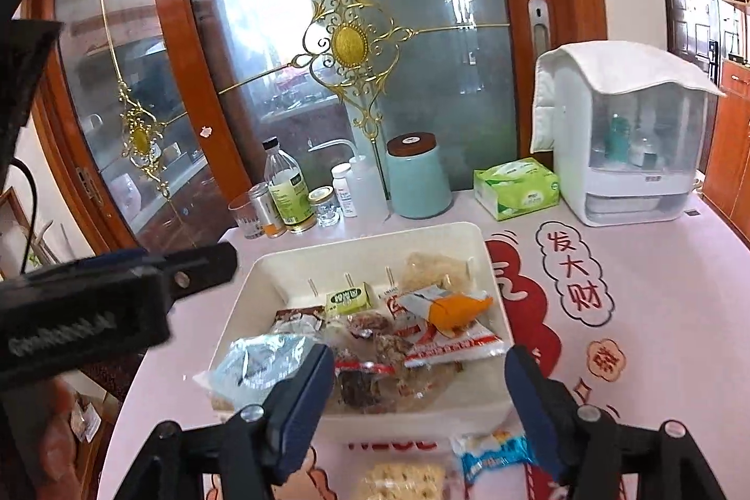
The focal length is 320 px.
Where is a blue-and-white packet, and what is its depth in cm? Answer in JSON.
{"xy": [492, 455], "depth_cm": 24.4}
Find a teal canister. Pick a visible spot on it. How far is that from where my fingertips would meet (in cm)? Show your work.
Where the fingertips would meet: at (421, 353), depth ≈ 12.9 cm
Teal canister: at (418, 178), depth ≈ 52.7 cm
Forward = object depth - fingertip depth = 52.7 - 12.9 = 39.8 cm
Right of the fingertips ≈ -0.2 cm
Down from the fingertips ≈ -18.4 cm
Distance = √(forward² + right² + down²) = √(39.8² + (-0.2)² + (-18.4)²) = 43.8 cm
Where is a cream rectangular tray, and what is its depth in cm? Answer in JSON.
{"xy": [481, 252], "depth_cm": 36.9}
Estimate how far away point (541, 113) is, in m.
0.485
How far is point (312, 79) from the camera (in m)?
0.514
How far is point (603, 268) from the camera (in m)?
0.413
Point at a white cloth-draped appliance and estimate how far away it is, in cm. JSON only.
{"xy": [626, 136], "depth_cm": 38.1}
